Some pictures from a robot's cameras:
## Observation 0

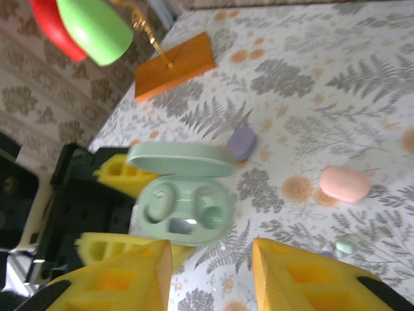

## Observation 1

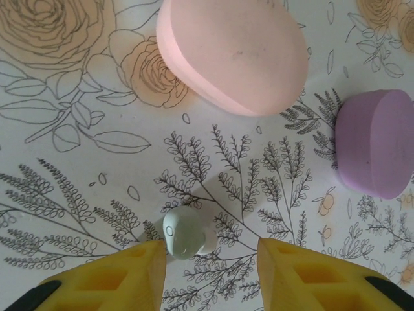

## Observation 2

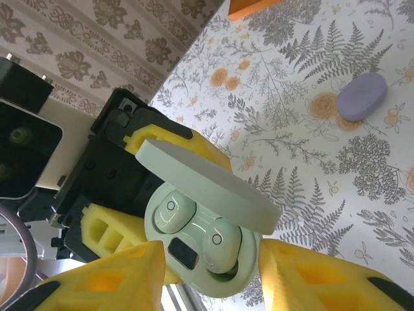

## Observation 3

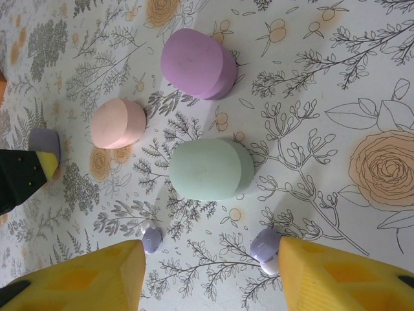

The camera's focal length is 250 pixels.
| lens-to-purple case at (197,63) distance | 6.5 inches |
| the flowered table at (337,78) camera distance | 5.6 inches |
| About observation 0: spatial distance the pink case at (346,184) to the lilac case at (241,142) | 6.6 inches |
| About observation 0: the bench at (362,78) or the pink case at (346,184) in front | the pink case |
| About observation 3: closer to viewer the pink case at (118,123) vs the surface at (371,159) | the surface at (371,159) |
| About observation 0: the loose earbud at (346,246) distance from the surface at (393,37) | 14.1 inches |
